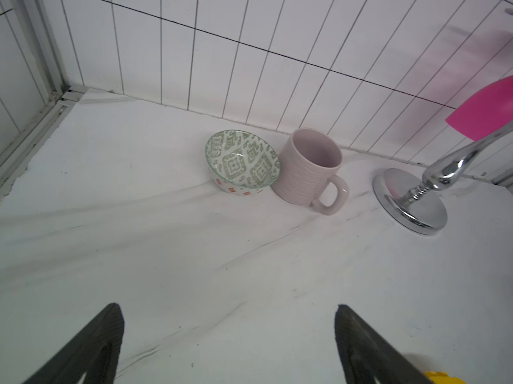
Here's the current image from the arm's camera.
1. What's the straight-line gap from fingertip to the patterned bowl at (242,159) (centimetres)? Tell me briefly.
Roughly 28.1cm.
